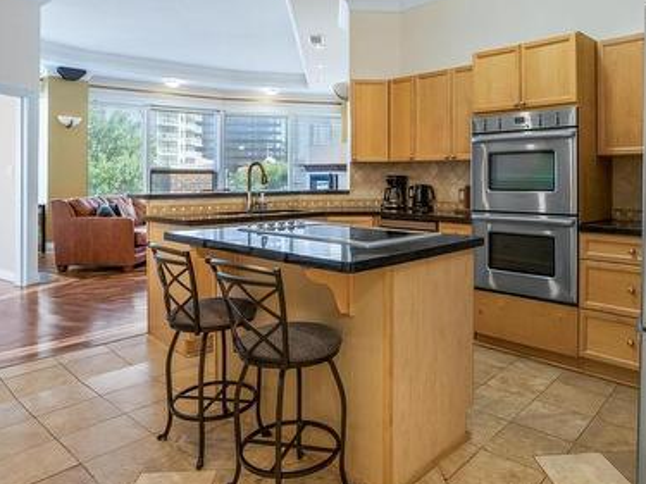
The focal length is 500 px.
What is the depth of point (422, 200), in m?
4.707
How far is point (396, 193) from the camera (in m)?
4.844
